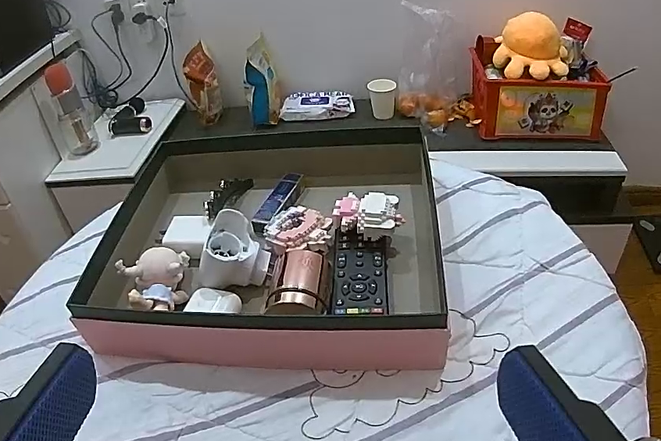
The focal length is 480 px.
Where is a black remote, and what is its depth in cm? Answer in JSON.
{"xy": [361, 264], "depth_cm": 38.0}
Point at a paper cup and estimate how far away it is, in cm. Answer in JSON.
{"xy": [382, 91], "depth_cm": 116.6}
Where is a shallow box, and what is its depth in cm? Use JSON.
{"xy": [334, 159], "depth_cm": 48.9}
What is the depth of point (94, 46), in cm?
131.9
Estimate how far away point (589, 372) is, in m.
0.283
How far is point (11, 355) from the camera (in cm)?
37.0
